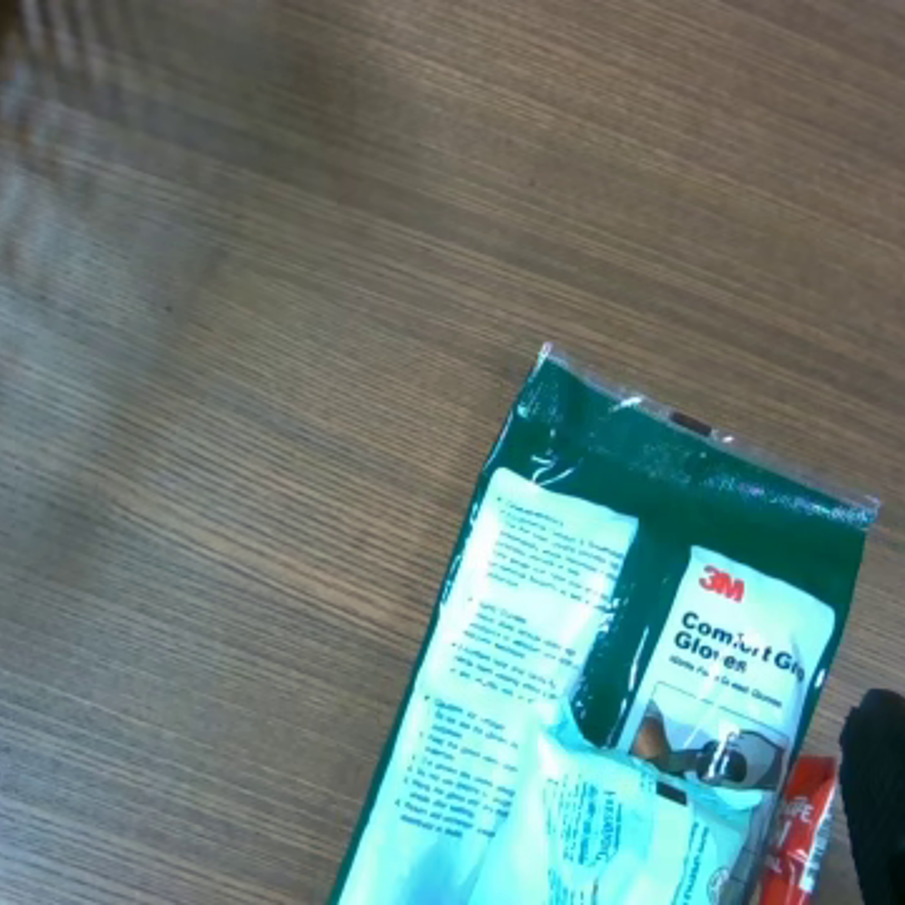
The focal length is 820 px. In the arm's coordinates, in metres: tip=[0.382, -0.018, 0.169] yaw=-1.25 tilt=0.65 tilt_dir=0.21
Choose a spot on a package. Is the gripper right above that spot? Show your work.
Package: pixel (649, 586)
Where the gripper would land: (367, 659)
Error right in the image ≈ 0.092 m
Error up in the image ≈ 0.024 m
Image right, in the arm's axes = (cos(yaw), sin(yaw)) = (cos(-1.25), sin(-1.25)) = (0.315, -0.949)
Image up, in the arm's axes = (-sin(yaw), cos(yaw)) = (0.949, 0.315)
Move = error right * image right + error up * image up = 0.092 * (0.315, -0.949) + 0.024 * (0.949, 0.315) = (0.052, -0.080) m
New position = tip + move = (0.382, -0.018) + (0.052, -0.080) = (0.434, -0.098) m
Length of the move = sqrt(0.052^2 + (-0.080)^2) = 0.095 m
Lined up (within 0.02 m)? 0.095 >= 0.02, so no
